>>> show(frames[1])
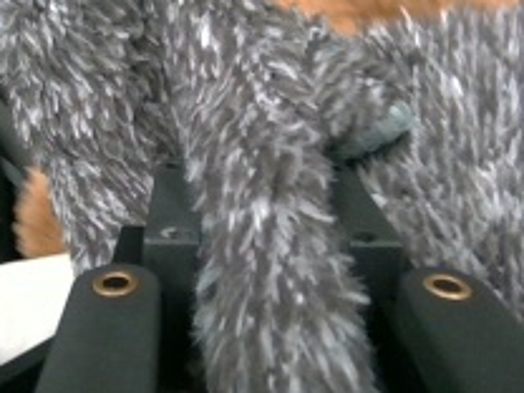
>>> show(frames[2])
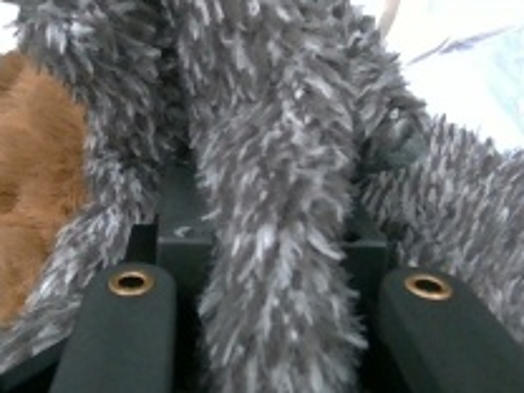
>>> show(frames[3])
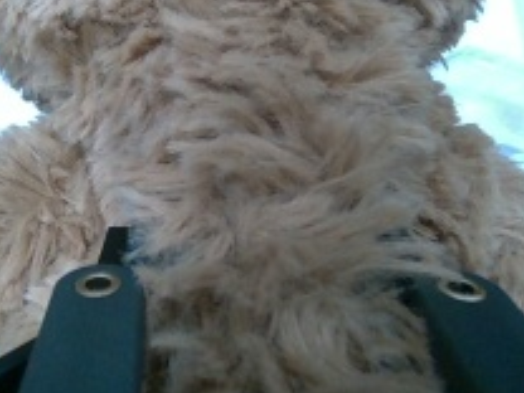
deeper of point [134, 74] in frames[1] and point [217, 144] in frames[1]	point [134, 74] in frames[1]
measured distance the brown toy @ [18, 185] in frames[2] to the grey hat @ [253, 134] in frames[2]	0.061 metres
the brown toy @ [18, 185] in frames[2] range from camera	0.112 metres
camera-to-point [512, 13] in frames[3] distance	0.556 metres
